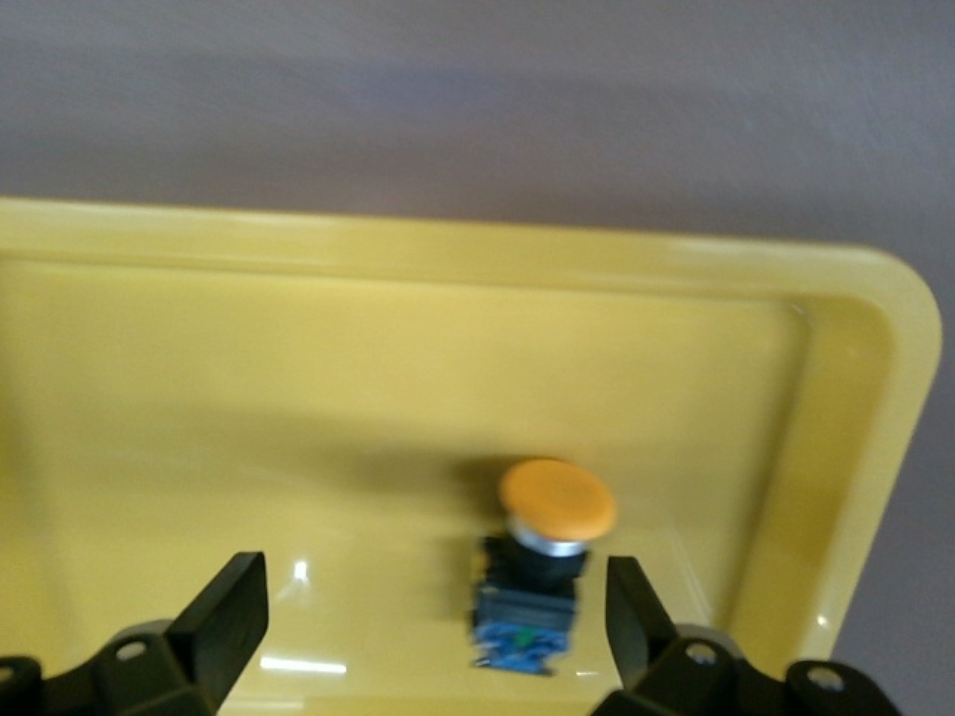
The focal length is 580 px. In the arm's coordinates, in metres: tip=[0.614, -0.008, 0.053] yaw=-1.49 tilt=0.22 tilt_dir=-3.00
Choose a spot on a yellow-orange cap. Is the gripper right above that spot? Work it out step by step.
Yellow-orange cap: pixel (558, 498)
Spot straight below the gripper: (448, 470)
Gap right in the picture: about 0.038 m
Gap up in the picture: about -0.001 m
Picture right, in the arm's axes = (cos(yaw), sin(yaw)) = (cos(-1.49), sin(-1.49)) = (0.081, -0.997)
Picture up, in the arm's axes = (-sin(yaw), cos(yaw)) = (0.997, 0.081)
Move = gap right * picture right + gap up * picture up = 0.038 * (0.081, -0.997) + (-0.001) * (0.997, 0.081) = (0.002, -0.038) m
New position = tip + move = (0.614, -0.008) + (0.002, -0.038) = (0.616, -0.046) m
Distance to move = sqrt(0.002^2 + (-0.038)^2) = 0.038 m
Lined up (within 0.02 m)? 0.038 >= 0.02, so no
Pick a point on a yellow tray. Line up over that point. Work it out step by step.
Yellow tray: pixel (448, 254)
Spot straight below the gripper: (448, 470)
Gap right in the picture: about 0.003 m
Gap up in the picture: about 0.085 m
Picture right, in the arm's axes = (cos(yaw), sin(yaw)) = (cos(-1.49), sin(-1.49)) = (0.081, -0.997)
Picture up, in the arm's axes = (-sin(yaw), cos(yaw)) = (0.997, 0.081)
Move = gap right * picture right + gap up * picture up = 0.003 * (0.081, -0.997) + 0.085 * (0.997, 0.081) = (0.085, 0.004) m
New position = tip + move = (0.614, -0.008) + (0.085, 0.004) = (0.699, -0.004) m
Distance to move = sqrt(0.085^2 + 0.004^2) = 0.085 m
Lined up before moving (within 0.02 m)? 0.085 >= 0.02, so no
